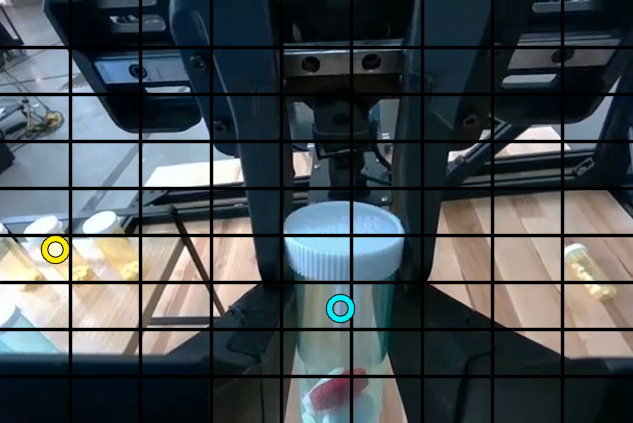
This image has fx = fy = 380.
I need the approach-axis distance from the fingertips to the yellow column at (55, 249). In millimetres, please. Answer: 192 millimeters
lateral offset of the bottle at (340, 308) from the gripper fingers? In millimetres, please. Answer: 3 millimeters left
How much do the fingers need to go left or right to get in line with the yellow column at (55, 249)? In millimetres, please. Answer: 226 millimeters left
